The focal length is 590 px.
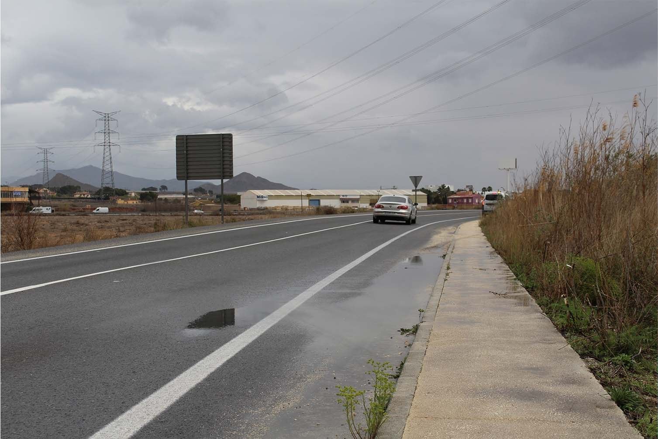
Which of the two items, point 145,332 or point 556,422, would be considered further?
point 145,332

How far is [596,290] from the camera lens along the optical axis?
6.81 m

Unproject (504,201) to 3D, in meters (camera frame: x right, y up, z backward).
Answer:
(6.87, 0.71, -23.28)

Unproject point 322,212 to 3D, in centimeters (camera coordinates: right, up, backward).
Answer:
(-57, 55, -4825)

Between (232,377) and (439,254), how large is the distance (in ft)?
39.8

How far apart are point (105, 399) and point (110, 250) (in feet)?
41.4

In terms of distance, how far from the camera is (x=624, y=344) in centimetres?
577

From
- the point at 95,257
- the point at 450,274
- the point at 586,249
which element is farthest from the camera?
the point at 95,257

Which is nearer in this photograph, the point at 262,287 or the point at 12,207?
the point at 262,287

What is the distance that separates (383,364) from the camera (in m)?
4.84

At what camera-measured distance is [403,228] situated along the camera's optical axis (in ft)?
92.1

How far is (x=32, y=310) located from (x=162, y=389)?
4.13 meters

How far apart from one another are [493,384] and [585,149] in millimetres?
6166

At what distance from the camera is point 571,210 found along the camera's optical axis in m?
9.41

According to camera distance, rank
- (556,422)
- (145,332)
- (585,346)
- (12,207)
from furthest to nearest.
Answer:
(12,207) > (145,332) > (585,346) > (556,422)

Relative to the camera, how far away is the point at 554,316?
7.31 m

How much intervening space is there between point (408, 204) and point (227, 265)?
64.1ft

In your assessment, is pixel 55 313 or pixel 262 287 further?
pixel 262 287

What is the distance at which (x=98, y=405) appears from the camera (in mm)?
4602

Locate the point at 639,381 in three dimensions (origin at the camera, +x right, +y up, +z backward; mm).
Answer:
(2570, -1343, -4922)

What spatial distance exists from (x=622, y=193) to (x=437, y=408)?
6.32 metres

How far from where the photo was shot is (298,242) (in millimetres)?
19344

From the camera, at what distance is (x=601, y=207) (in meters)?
8.83
